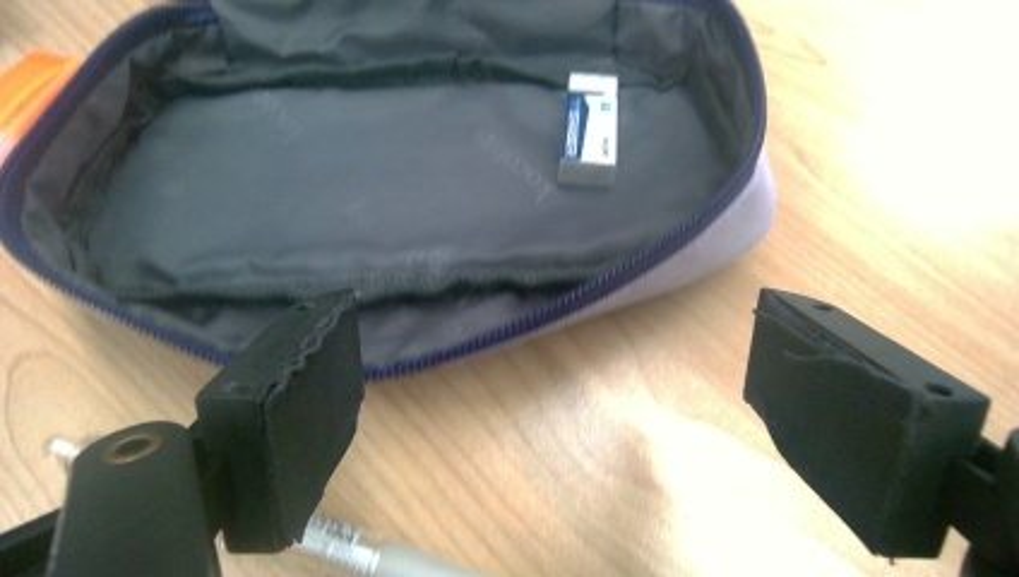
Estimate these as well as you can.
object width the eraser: 1.6 centimeters
